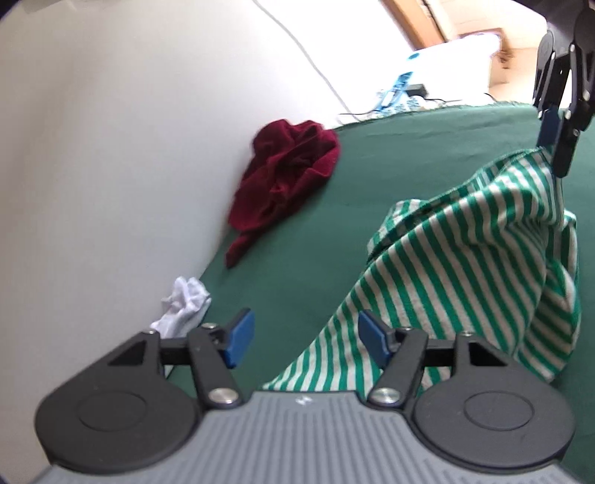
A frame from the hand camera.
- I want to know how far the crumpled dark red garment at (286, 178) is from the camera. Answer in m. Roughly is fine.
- 0.56 meters.
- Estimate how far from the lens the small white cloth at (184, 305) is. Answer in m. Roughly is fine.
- 0.54 meters.
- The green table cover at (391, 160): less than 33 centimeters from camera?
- No.
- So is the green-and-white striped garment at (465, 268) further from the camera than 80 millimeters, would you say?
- Yes.
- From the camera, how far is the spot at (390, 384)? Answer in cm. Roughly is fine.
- 6 centimeters.
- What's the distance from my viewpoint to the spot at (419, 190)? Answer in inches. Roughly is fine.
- 14 inches.
